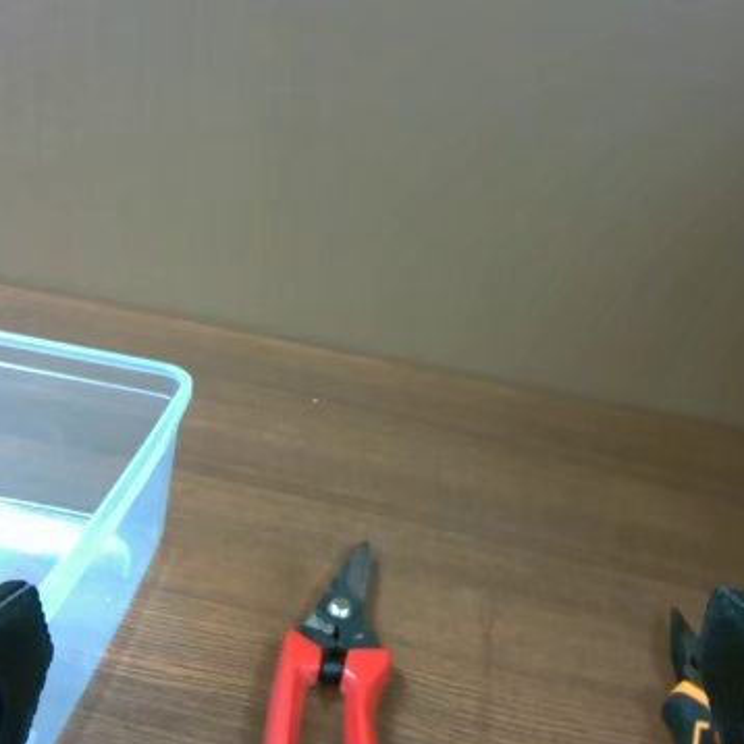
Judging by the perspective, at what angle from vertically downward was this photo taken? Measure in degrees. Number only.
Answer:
65
